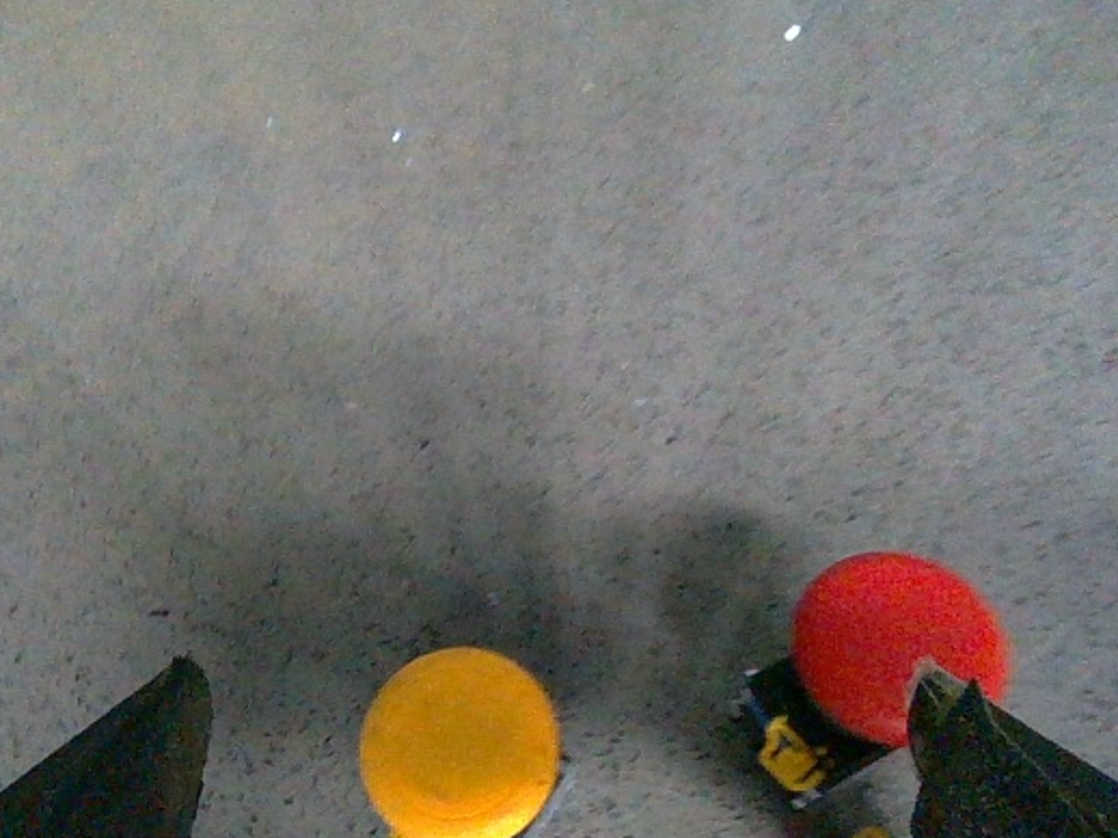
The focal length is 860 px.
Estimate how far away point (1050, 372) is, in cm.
27.0
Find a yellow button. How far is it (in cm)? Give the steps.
Position in the image: (458, 750)
Edge pixels: (361, 761), (562, 761)
Size in the image = 562 - 361 = 201 px
Real size ≈ 3.6 cm
Depth = focal length * real size / size in the image = 860 * 3.6 / 201 = 15.4 cm
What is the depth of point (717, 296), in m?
0.303
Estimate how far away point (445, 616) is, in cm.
24.9
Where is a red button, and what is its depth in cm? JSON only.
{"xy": [896, 649], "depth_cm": 16.5}
